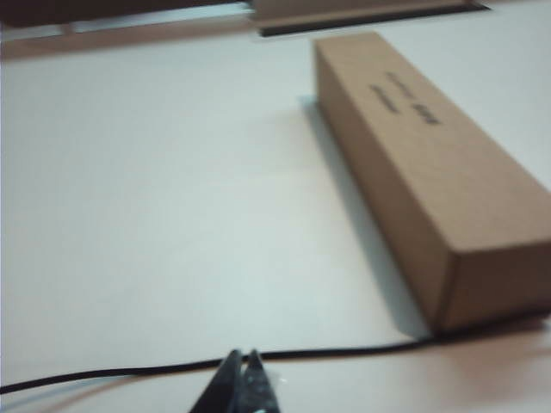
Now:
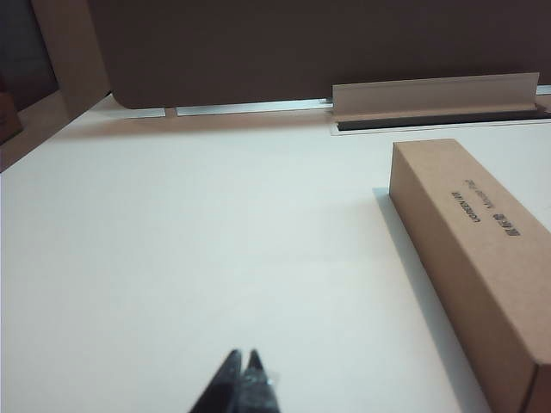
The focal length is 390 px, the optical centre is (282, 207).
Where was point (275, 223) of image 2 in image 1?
[190, 143]
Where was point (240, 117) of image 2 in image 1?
[150, 29]
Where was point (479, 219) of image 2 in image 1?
[397, 111]
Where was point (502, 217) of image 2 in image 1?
[422, 107]
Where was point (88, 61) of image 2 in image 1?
out of view
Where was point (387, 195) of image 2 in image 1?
[314, 103]
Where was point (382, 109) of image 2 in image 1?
[308, 11]
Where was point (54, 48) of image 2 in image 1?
out of view
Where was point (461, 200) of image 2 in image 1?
[381, 94]
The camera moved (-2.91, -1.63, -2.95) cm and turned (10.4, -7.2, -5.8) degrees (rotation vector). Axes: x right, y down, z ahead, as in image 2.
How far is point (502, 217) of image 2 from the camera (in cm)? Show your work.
In image 1: (422, 107)
Lens distortion: small
With the camera's turn undone = (422, 107) rotated by (-10.4, 7.2, 5.8) degrees = (482, 194)
Disparity in y = 194 - 217 = -23 px
Pixels from centre = 194 - 207 = -13 px
Depth = (focal length * move down - pixels from centre * move ahead) / disparity = (390 * (-1.63) - (-13) * (-2.95)) / (-23) = (-635.7 - 38.35) / (-23) = -674.05 / (-23) = 29.3 cm
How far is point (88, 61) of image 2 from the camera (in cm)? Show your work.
In image 1: out of view, so can't triangulate
Depth by eye ~ 252.8 cm
